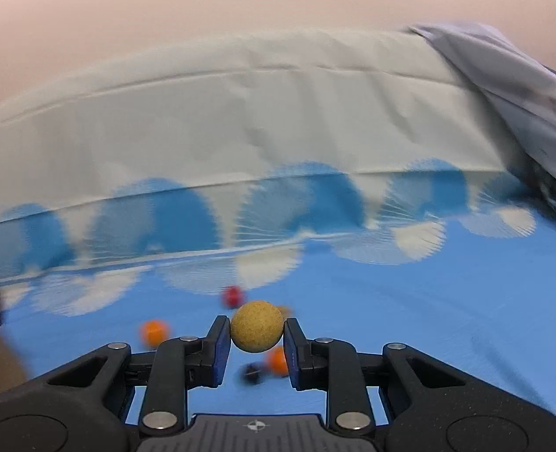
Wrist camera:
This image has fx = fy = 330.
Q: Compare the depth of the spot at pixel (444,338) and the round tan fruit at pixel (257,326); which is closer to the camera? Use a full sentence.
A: Comparing the spot at pixel (444,338) with the round tan fruit at pixel (257,326), the nearer to the camera is the round tan fruit at pixel (257,326).
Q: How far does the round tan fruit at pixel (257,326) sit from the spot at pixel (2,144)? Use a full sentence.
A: The spot at pixel (2,144) and the round tan fruit at pixel (257,326) sit about 0.723 m from each other.
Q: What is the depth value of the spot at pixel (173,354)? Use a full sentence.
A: The spot at pixel (173,354) has a depth from the camera of 0.084 m.
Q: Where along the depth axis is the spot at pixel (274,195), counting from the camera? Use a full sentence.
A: The z-distance from the camera to the spot at pixel (274,195) is 0.622 m.
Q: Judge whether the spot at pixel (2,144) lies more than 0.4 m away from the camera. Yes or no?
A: yes
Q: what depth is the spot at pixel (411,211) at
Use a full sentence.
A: The spot at pixel (411,211) is at a depth of 0.674 m.
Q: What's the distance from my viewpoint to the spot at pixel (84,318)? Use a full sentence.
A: Measured from the camera, the spot at pixel (84,318) is 0.455 m away.
